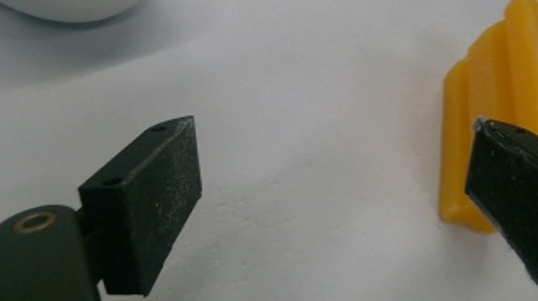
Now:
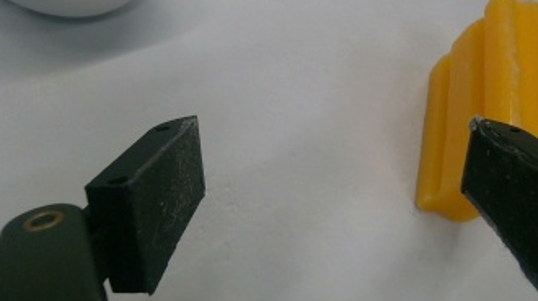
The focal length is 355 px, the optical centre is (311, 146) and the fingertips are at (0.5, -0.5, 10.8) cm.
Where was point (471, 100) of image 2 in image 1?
[497, 104]
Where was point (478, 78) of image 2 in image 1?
[504, 82]
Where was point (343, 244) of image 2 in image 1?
[364, 258]
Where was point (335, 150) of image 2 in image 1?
[351, 159]
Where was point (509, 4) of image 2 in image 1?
[532, 5]
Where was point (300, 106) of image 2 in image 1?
[313, 114]
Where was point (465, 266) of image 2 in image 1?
[494, 280]
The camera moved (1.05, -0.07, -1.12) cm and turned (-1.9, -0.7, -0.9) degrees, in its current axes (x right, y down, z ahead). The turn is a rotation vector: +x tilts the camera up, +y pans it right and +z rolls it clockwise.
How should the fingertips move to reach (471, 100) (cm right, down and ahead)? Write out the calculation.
In image 1: (497, 104)
Lens distortion: small
Without the rotation = (497, 104) rotated by (1.9, 0.7, 0.9) degrees = (504, 95)
Parallax in x = 504 - 471 = 33 px
Pixels from centre = 504 - 311 = 193 px
Depth = (focal length · move right - pixels from centre · move ahead) / parallax = (355 · 1.05 - 193 · (-1.12)) / 33 = (372.75 - (-216.16)) / 33 = 588.91 / 33 = 17.8 cm
Right of the camera = (x - centre x) · depth / focal length = (471 - 311) · 17.8 / 355 = 8.0 cm
Down from the camera = (y - centre y) · depth / focal length = (100 - 146) · 17.8 / 355 = -2.3 cm
From the fingertips = (right, down, depth) - fingertips = (8.0, -2.3, 17.8) - (0.5, -0.5, 10.8) = (7.5, -1.8, 7.0) cm
Between the fingers? no
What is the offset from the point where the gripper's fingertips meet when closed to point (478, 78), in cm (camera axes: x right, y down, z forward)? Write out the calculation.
In image 1: (504, 82)
Lens distortion: small
Without the rotation = (504, 82) rotated by (1.9, 0.7, 0.9) degrees = (512, 72)
Parallax in x = 512 - 478 = 34 px
Pixels from centre = 512 - 311 = 201 px
Depth = (focal length · move right - pixels from centre · move ahead) / parallax = (355 · 1.05 - 201 · (-1.12)) / 34 = (372.75 - (-225.12)) / 34 = 597.87 / 34 = 17.6 cm
Right of the camera = (x - centre x) · depth / focal length = (478 - 311) · 17.6 / 355 = 8.3 cm
Down from the camera = (y - centre y) · depth / focal length = (78 - 146) · 17.6 / 355 = -3.4 cm
From the fingertips = (right, down, depth) - fingertips = (8.3, -3.4, 17.6) - (0.5, -0.5, 10.8) = (7.8, -2.9, 6.8) cm
Between the fingers? no
